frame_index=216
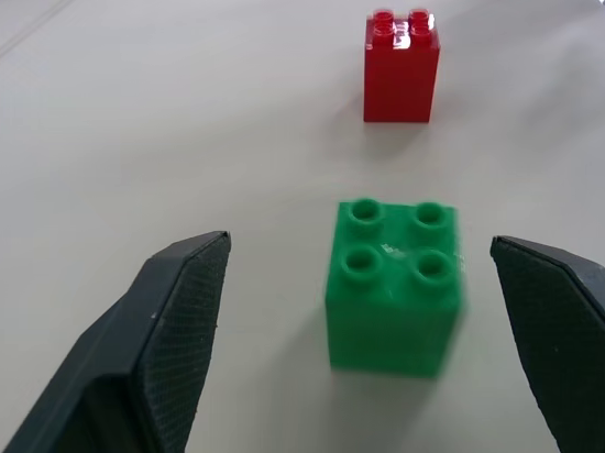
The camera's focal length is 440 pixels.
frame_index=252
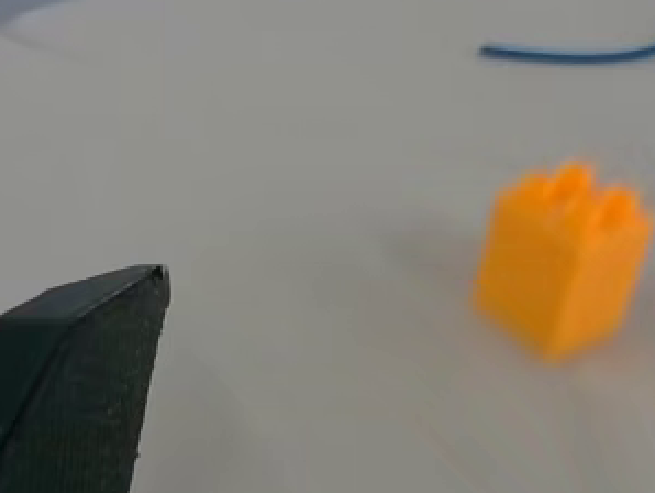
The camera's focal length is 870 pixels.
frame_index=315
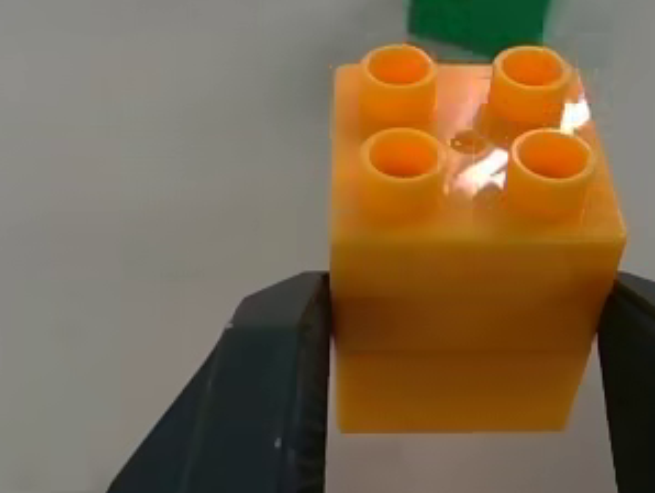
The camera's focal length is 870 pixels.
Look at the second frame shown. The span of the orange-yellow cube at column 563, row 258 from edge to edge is 4.3 cm.
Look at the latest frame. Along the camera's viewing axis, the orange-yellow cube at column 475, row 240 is 9.1 cm out.
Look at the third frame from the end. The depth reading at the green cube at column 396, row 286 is 9.9 cm.
